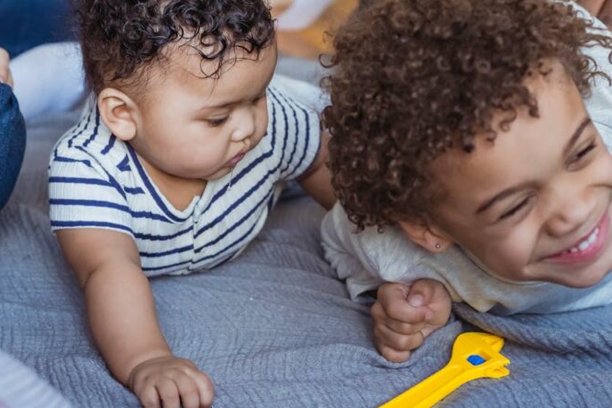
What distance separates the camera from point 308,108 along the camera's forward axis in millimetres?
1116

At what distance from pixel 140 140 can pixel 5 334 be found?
0.66ft

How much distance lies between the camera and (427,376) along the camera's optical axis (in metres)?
0.85

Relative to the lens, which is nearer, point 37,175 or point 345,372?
point 345,372

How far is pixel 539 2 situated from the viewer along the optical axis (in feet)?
2.54

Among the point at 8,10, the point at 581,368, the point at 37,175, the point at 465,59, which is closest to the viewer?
the point at 465,59

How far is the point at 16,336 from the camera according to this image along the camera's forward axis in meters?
0.88

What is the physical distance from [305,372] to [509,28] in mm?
322

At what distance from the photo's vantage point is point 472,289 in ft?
2.93

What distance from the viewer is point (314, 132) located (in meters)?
1.08

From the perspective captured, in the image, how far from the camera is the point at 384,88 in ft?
2.44

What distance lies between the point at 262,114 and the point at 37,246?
0.92ft

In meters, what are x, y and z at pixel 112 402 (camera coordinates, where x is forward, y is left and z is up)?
(0.78, 0.15, -0.15)

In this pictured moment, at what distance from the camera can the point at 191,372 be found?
78 cm

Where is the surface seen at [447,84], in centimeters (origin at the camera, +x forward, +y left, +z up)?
(72, -10, 8)

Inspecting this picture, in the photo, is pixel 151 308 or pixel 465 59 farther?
pixel 151 308

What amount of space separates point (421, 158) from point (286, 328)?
0.26 metres

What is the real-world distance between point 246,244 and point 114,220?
0.64ft

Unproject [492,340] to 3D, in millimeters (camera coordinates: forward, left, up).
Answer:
(887, -162, -119)

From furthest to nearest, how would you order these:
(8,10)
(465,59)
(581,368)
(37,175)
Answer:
(8,10) → (37,175) → (581,368) → (465,59)

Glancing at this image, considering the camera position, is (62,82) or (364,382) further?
(62,82)

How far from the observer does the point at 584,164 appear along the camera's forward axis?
0.76m

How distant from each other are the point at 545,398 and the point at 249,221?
1.18ft
